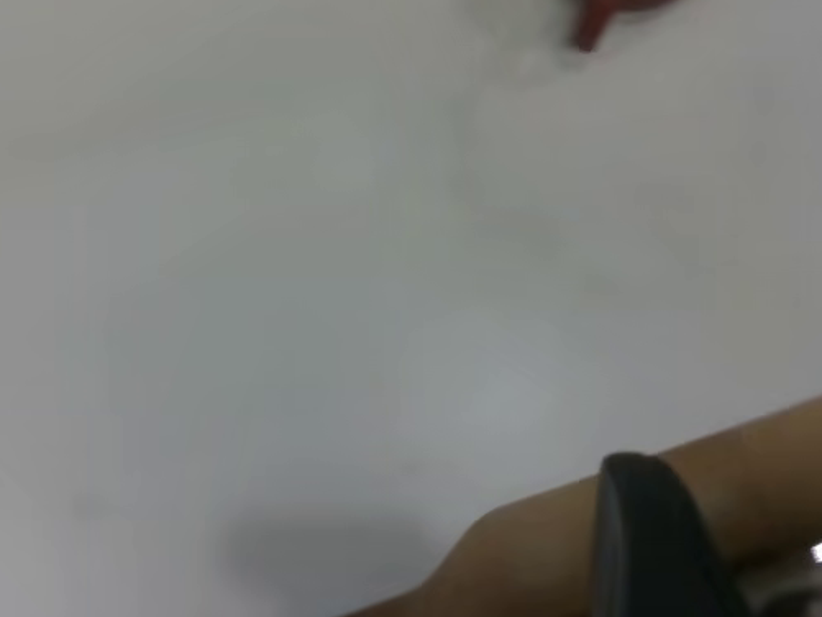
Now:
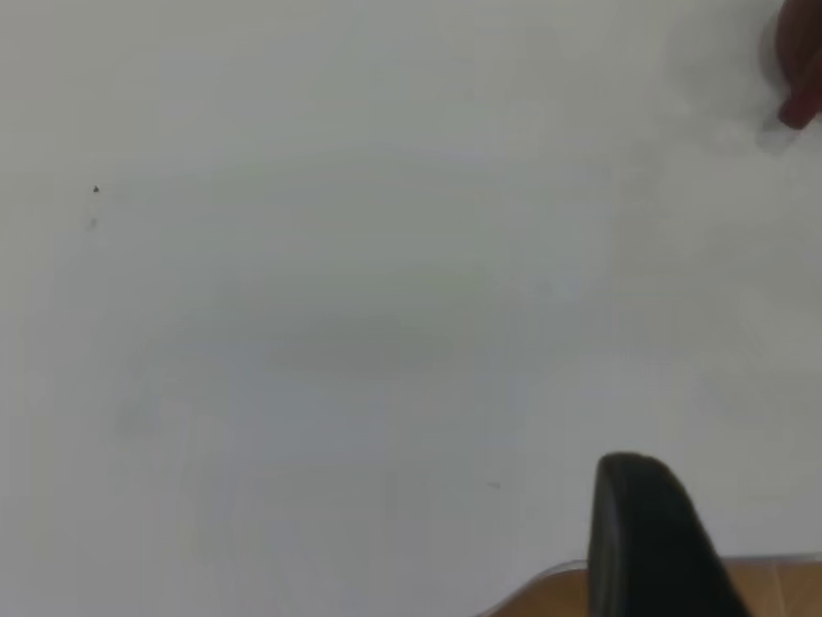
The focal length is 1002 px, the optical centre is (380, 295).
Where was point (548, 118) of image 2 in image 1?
[363, 96]
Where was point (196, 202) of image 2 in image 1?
[63, 288]
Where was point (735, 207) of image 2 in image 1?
[553, 137]
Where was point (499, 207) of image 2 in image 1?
[343, 204]
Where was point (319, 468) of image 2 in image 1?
[259, 501]
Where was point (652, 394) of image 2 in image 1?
[520, 343]
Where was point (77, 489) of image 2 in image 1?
[62, 586]
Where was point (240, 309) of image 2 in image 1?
[142, 379]
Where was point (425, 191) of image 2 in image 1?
[271, 208]
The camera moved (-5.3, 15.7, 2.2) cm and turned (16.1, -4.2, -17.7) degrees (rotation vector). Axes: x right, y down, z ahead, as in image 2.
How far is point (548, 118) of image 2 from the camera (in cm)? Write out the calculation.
Match in image 1: (363, 96)
Lens distortion: small
Corrected for the turn = (363, 96) rotated by (-16.1, 4.2, 17.7) degrees = (453, 391)
Disparity in y = 391 - 118 = 273 px
Pixels from centre = 391 - 295 = 96 px
Depth = (focal length * move down - pixels from centre * move ahead) / disparity = (1002 * 15.7 - 96 * 2.2) / 273 = (15731.4 - 211.2) / 273 = 15520.2 / 273 = 56.9 cm
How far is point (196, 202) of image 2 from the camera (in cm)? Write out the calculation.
Match in image 1: (63, 288)
Lens distortion: small
Corrected for the turn = (63, 288) rotated by (-16.1, 4.2, 17.7) degrees = (108, 482)
Disparity in y = 482 - 202 = 280 px
Pixels from centre = 482 - 295 = 187 px
Depth = (focal length * move down - pixels from centre * move ahead) / disparity = (1002 * 15.7 - 187 * 2.2) / 280 = (15731.4 - 411.4) / 280 = 15320 / 280 = 54.7 cm
